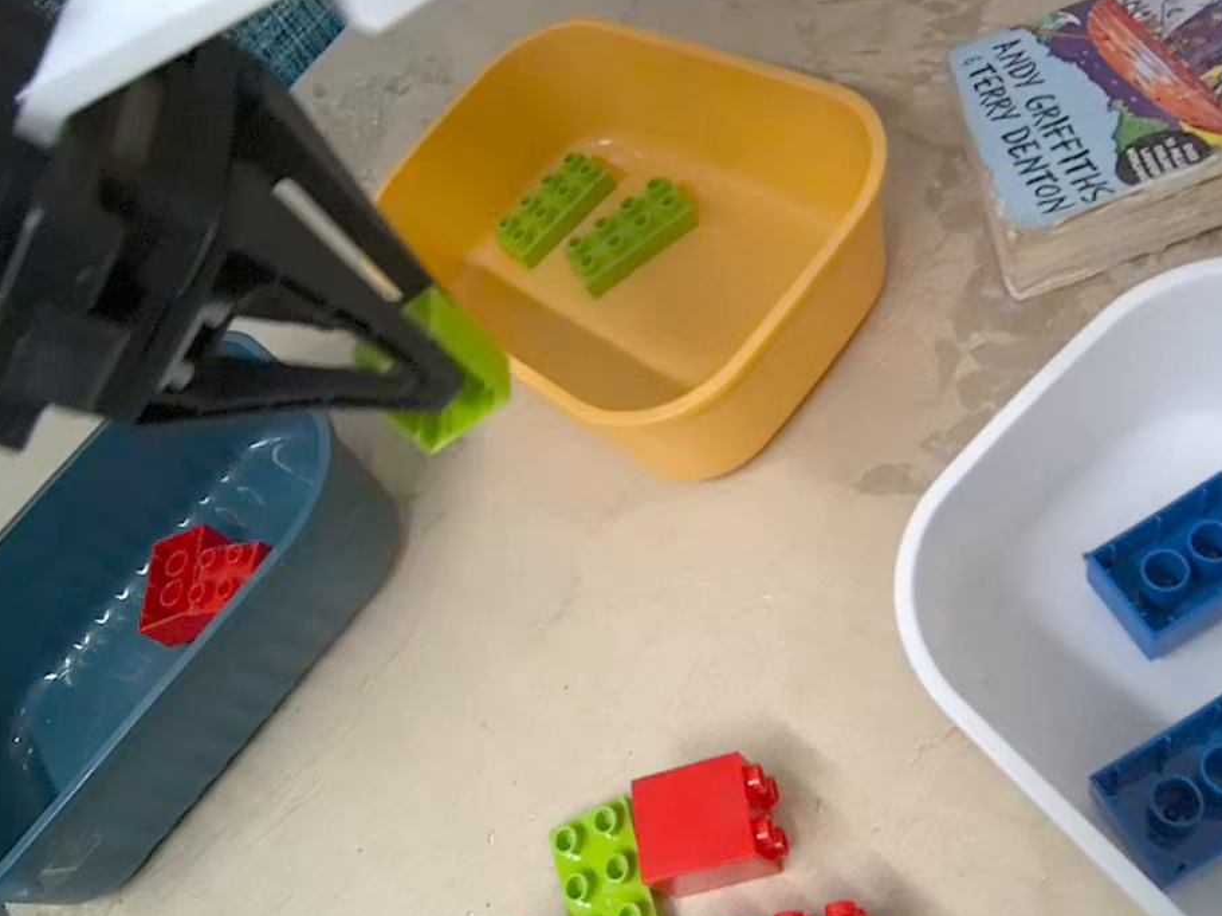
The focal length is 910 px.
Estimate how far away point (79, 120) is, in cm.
17.9
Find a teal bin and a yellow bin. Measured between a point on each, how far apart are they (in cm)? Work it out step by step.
Teal bin: pixel (50, 731), depth: about 46.5 cm
Yellow bin: pixel (765, 156), depth: about 42.8 cm
Offset in the image plane: about 44.9 cm
Depth offset = 46.5 - 42.8 = 3.7 cm
Distance = sqrt(offset in the image plane^2 + depth offset^2) = sqrt(44.9^2 + 3.7^2) = 45.1 cm
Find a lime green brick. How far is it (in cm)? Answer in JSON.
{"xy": [596, 844], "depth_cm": 32.3}
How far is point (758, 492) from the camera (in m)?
0.379
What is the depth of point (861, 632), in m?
0.337
